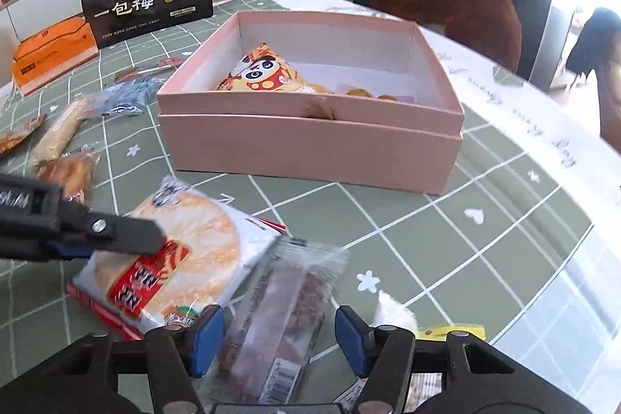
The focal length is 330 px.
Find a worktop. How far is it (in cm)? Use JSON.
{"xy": [495, 218], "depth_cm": 20.1}
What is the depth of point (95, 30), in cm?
45.4
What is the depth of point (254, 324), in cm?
16.4
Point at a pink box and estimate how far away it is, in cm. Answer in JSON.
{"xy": [309, 147], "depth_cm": 20.7}
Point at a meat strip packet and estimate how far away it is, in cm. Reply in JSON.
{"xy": [277, 325], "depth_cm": 16.4}
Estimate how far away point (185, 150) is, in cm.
22.5
